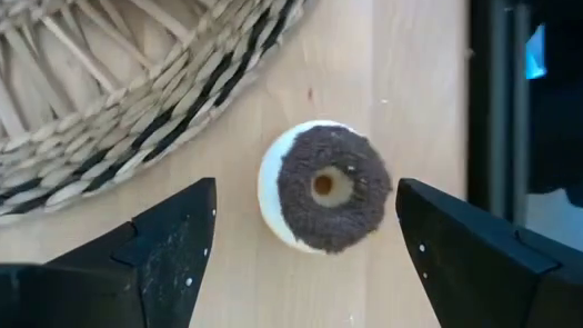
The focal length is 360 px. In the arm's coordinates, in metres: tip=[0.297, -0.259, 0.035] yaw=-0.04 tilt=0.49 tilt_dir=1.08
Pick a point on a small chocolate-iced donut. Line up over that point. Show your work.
Small chocolate-iced donut: pixel (327, 187)
Spot straight below the gripper: (287, 192)
Error right in the picture ≈ 0.016 m
Error up in the picture ≈ 0.001 m
Picture right, in the arm's axes = (cos(yaw), sin(yaw)) = (cos(-0.04), sin(-0.04)) = (0.999, -0.040)
Picture up, in the arm's axes = (-sin(yaw), cos(yaw)) = (0.040, 0.999)
Move = error right × picture right + error up × picture up = 0.016 × (0.999, -0.040) + 0.001 × (0.040, 0.999) = (0.016, 0.000) m
Goal = tip + move = (0.297, -0.259) + (0.016, 0.000) = (0.313, -0.259) m
Distance to move = √(0.016² + 0.000²) = 0.016 m
Lined up to begin with (within 0.02 m)? 0.016 < 0.02, so yes
